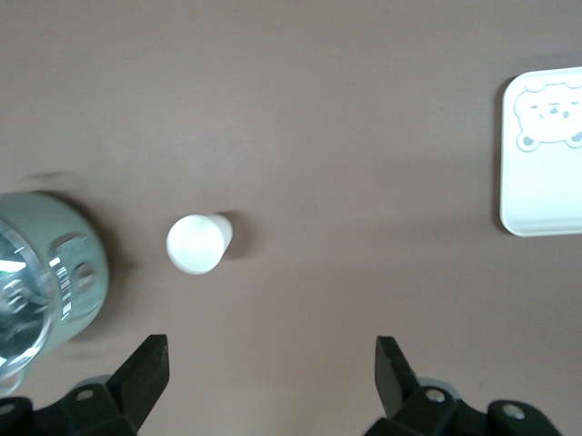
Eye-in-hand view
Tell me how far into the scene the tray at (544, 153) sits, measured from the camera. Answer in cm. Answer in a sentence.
I'd say 48.3 cm.
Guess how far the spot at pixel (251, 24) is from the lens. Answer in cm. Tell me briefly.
49.1 cm.
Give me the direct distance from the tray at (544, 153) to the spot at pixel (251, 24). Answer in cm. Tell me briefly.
Close to 44.5 cm.
